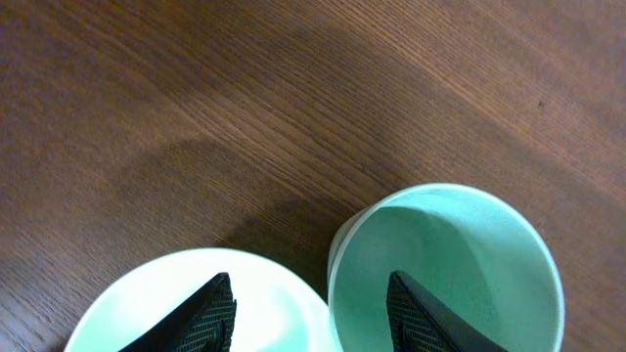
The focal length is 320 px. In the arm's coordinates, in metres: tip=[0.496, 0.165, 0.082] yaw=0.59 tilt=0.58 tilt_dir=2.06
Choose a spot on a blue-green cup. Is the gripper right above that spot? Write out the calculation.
Blue-green cup: at (421, 224)
Where the gripper would land: (302, 253)
Offset right in the picture ≈ 0.064 m
Offset up in the picture ≈ 0.018 m
Picture right, in the arm's axes = (cos(yaw), sin(yaw)) = (cos(0.59), sin(0.59)) = (0.831, 0.556)
Picture up, in the arm's axes = (-sin(yaw), cos(yaw)) = (-0.556, 0.831)
Move = offset right · picture right + offset up · picture up = 0.064 · (0.831, 0.556) + 0.018 · (-0.556, 0.831) = (0.043, 0.051) m
Target = tip + move = (0.496, 0.165) + (0.043, 0.051) = (0.539, 0.216) m
Length of the move = √(0.043² + 0.051²) = 0.067 m
Lined up (within 0.02 m)? 0.067 ≥ 0.02, so no
